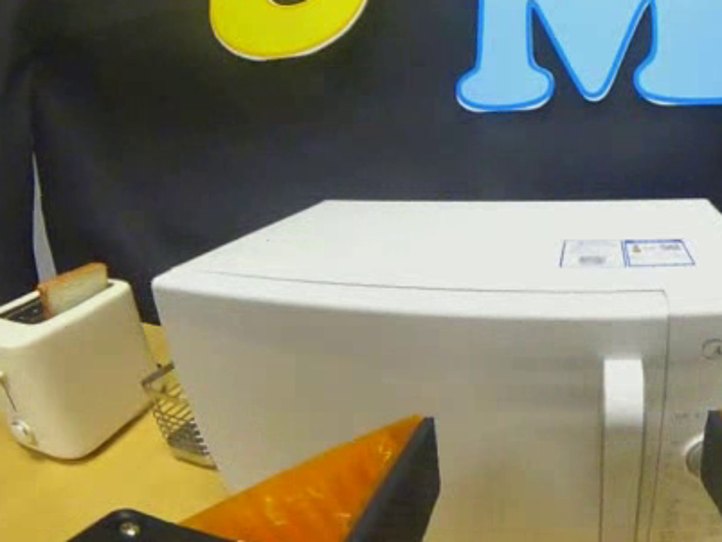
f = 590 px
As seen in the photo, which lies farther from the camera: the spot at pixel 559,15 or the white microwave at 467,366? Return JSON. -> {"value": "spot at pixel 559,15"}
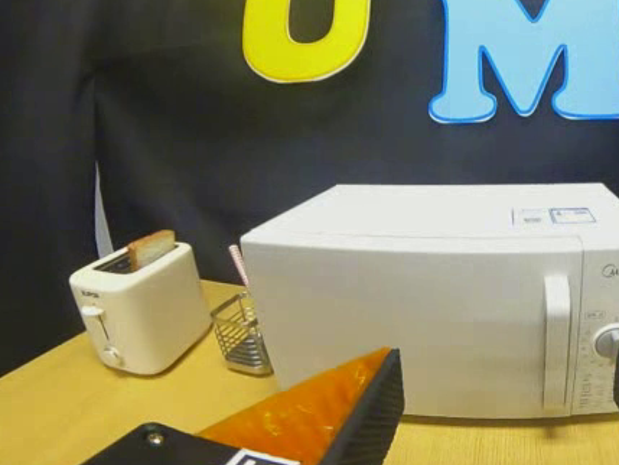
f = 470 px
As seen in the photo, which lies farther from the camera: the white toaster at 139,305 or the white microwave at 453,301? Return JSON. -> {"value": "white toaster"}
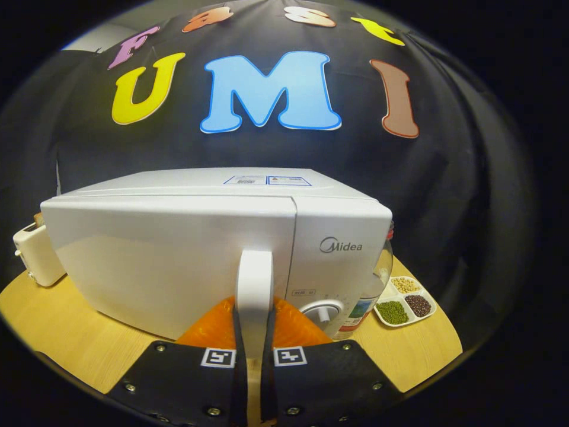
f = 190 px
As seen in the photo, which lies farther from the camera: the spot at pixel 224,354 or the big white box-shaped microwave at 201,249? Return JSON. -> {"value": "big white box-shaped microwave at 201,249"}
